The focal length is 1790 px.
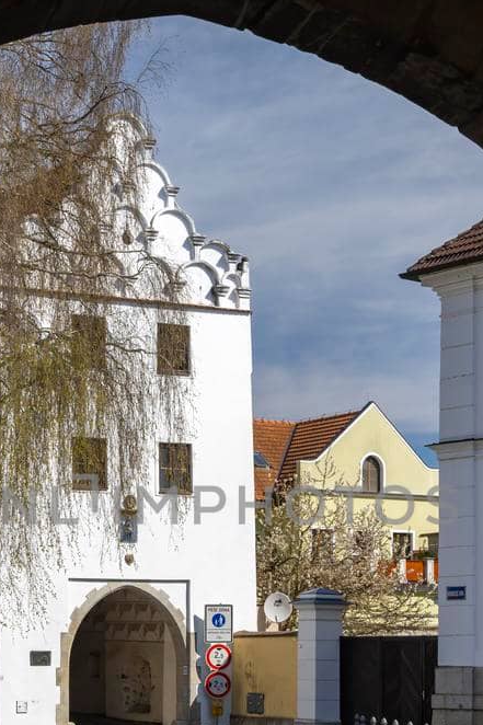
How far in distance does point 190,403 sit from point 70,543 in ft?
12.9

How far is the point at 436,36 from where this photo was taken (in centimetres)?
550

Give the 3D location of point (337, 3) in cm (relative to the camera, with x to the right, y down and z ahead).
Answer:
(29, -106, 543)

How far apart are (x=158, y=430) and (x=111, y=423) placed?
201 inches

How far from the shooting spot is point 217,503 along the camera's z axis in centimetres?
3748

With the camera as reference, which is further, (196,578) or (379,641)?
(196,578)

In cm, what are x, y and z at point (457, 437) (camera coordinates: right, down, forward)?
(362, 126, 3005)

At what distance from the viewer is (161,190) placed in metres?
38.1

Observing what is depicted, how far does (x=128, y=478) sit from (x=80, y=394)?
6.61 ft

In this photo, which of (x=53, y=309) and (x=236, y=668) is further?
(x=236, y=668)

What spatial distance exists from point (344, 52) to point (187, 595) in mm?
31780

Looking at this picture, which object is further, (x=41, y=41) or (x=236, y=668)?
(x=236, y=668)

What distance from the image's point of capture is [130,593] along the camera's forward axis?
3822cm

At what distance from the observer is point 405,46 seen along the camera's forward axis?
5520mm

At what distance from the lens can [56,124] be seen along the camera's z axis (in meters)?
28.0

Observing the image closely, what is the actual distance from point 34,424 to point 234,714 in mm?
10600

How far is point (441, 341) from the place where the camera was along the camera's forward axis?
30.6 metres

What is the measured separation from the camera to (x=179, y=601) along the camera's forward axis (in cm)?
3696

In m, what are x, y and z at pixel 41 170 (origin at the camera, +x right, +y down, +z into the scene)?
(-3.12, -2.98, 28.00)

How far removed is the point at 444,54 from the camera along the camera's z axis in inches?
217

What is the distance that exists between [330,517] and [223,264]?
13.4 meters
